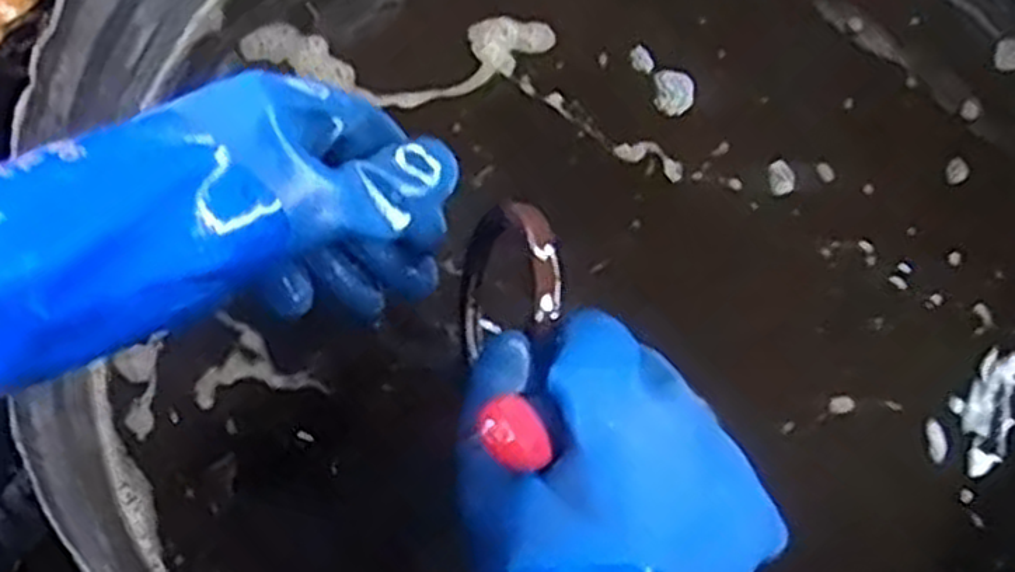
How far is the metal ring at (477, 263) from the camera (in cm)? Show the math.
Opposite edges: (532, 204), (469, 364)
Actual size ≈ 7.1 cm
Apparent size = sqrt((532 - 469)^2 + (364 - 204)^2) = 172 px
Focal length ≈ 1000 px
Distance from the camera = focal length * actual size / apparent size = 1000 * 7.1 / 172 = 41.3 cm
